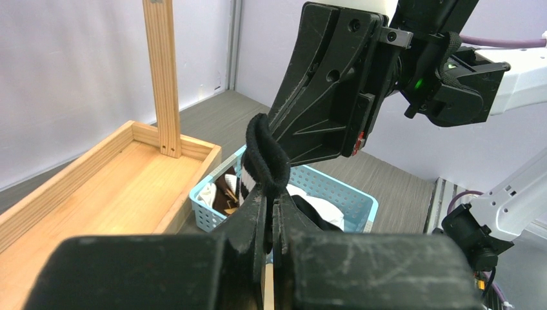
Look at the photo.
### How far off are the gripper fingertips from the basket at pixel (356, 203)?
45 cm

